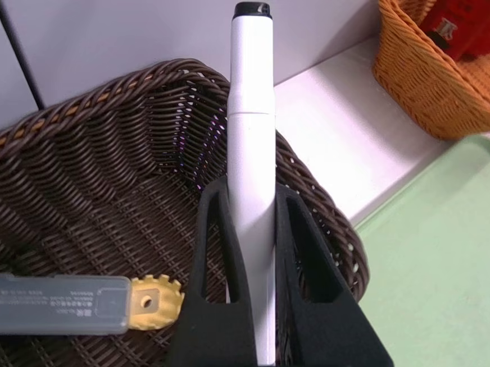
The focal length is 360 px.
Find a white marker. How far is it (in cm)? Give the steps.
Pixel: (251, 129)
Edge pixels: (227, 184), (275, 184)
Apparent size = 275 - 227 = 48 px
Real size ≈ 2.0 cm
Depth = focal length · real size / apparent size = 360 · 2.0 / 48 = 15.0 cm
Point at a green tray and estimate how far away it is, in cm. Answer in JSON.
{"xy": [471, 270], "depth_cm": 34.8}
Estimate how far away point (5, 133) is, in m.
0.206
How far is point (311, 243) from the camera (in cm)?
13.8
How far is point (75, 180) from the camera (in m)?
0.260
